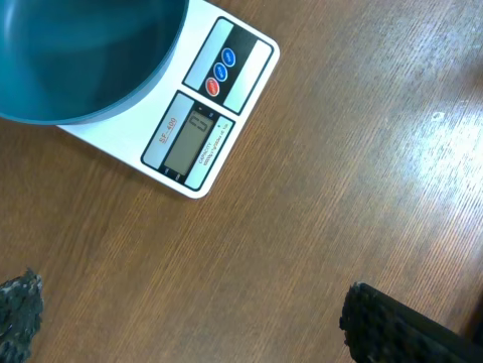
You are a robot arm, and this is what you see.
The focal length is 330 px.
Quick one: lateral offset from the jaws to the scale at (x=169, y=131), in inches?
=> 0.9 in left
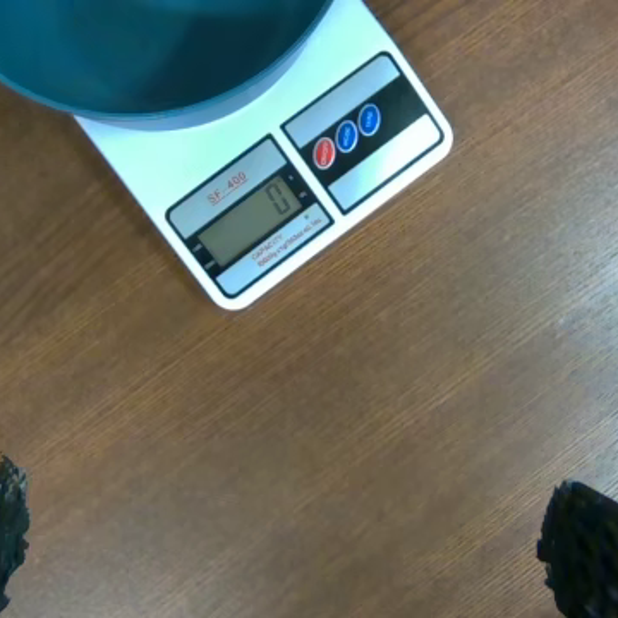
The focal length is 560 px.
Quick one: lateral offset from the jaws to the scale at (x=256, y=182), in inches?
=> 0.8 in left
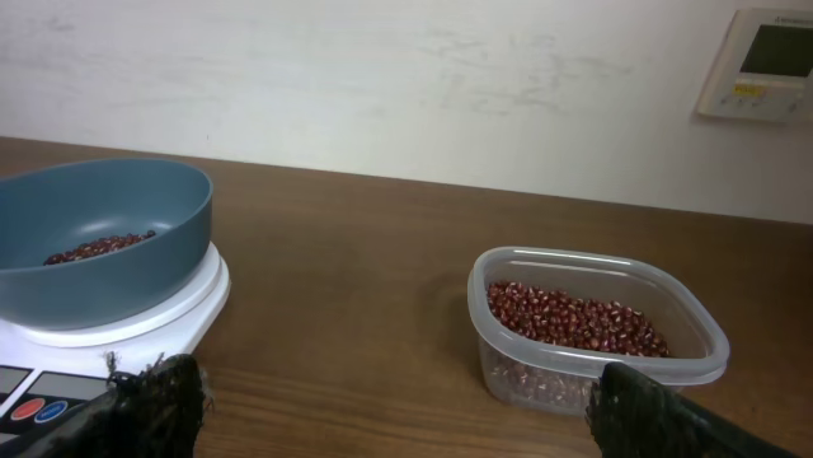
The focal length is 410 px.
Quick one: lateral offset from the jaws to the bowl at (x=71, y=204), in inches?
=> 11.1 in left
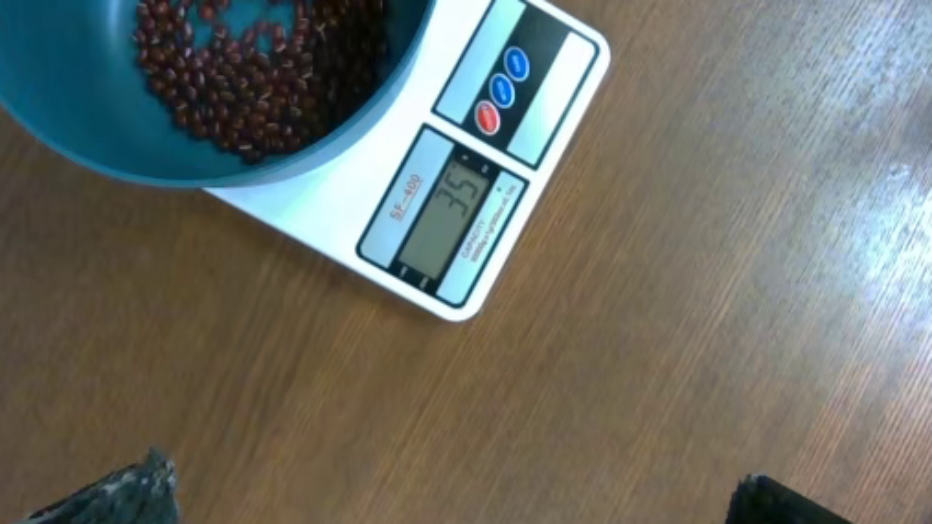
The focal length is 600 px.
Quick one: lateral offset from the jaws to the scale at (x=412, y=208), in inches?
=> 0.9 in left
